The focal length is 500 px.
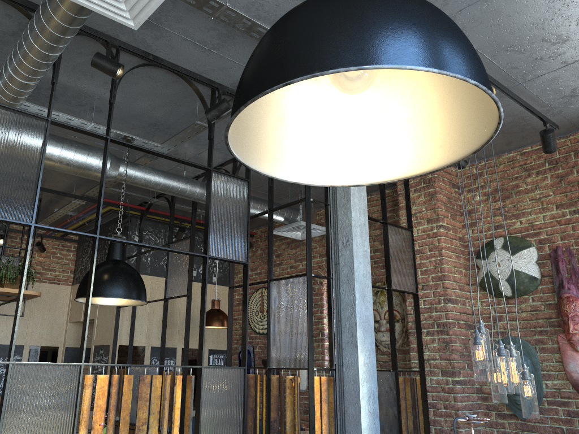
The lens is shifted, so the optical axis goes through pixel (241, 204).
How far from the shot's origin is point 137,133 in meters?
4.29

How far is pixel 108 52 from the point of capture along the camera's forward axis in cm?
278

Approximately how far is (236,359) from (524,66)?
508 centimetres

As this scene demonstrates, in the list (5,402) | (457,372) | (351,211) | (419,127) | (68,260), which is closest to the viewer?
(419,127)

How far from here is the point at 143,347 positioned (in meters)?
6.18

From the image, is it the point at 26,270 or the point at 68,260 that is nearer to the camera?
the point at 26,270

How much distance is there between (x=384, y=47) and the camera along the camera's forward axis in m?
0.77

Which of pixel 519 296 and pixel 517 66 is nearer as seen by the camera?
pixel 517 66

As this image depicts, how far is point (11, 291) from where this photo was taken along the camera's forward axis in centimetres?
535

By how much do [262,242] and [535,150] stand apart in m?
3.63

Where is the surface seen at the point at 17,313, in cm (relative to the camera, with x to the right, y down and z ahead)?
(-107, 52, 237)

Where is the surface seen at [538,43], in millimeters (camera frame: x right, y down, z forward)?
(1786, -970, 3012)

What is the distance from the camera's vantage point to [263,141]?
1.19m

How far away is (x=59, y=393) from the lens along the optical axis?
2.42 metres

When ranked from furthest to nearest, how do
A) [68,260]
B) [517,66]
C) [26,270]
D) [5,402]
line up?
[68,260] > [517,66] > [26,270] > [5,402]

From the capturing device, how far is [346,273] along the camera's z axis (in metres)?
3.70

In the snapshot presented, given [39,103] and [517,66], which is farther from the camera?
[39,103]

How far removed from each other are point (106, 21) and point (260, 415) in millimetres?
5122

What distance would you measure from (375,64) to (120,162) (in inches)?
146

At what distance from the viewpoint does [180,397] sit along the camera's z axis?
283 cm

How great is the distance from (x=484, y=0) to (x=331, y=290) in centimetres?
217

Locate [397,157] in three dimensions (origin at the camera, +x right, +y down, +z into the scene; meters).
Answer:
(0.38, -0.11, 1.21)

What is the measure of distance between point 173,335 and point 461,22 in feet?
16.5
